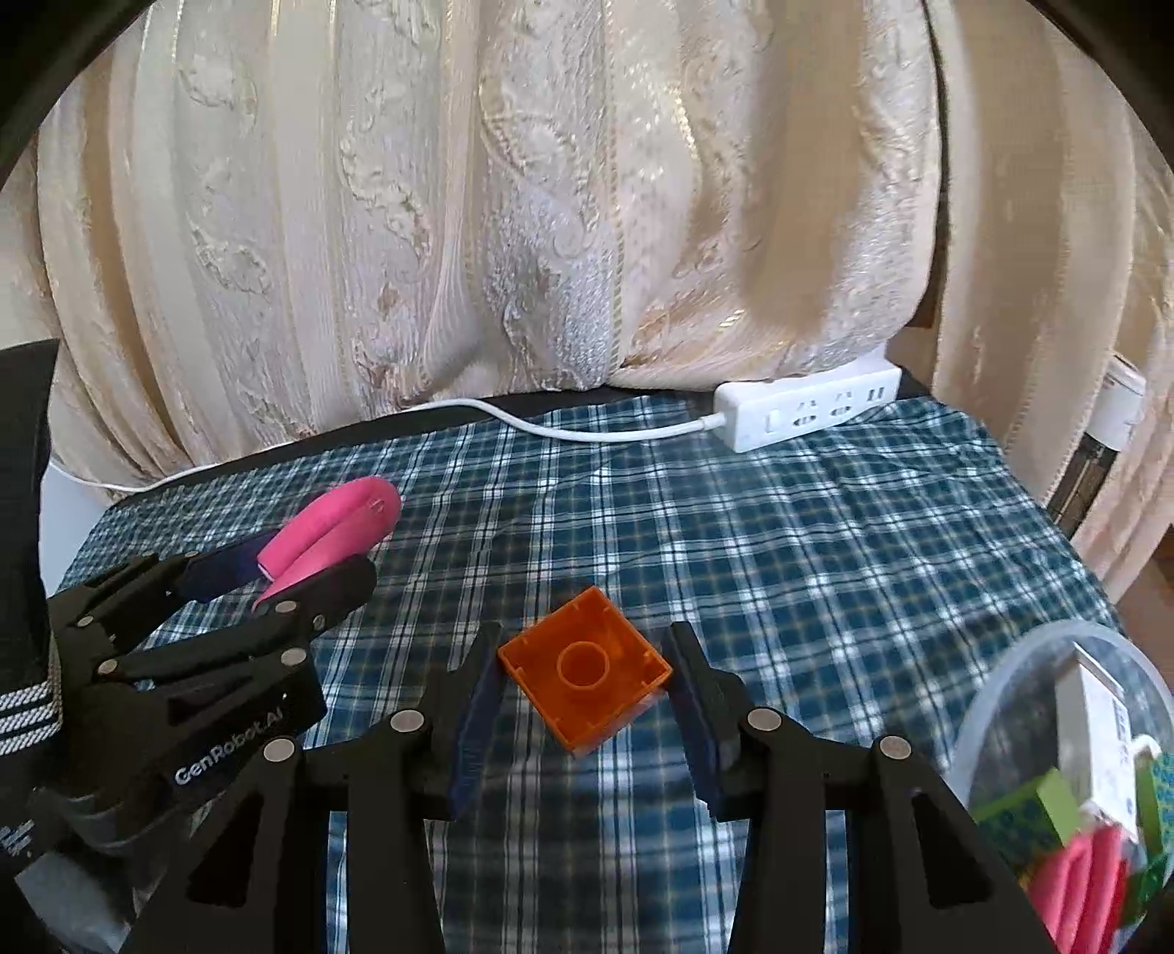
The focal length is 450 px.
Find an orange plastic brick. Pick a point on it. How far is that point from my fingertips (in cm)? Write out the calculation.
Where the fingertips would meet: at (593, 642), depth: about 12.9 cm
Orange plastic brick: at (587, 678), depth: about 10.3 cm
Ahead = object depth - fingertip depth = 10.3 - 12.9 = -2.6 cm
Right of the fingertips: about -0.2 cm
Down from the fingertips: about 0.2 cm
Total distance = sqrt(ahead^2 + right^2 + down^2) = sqrt((-2.6)^2 + (-0.2)^2 + 0.2^2) = 2.6 cm
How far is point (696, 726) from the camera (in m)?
0.078
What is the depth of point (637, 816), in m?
0.150
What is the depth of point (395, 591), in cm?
25.4
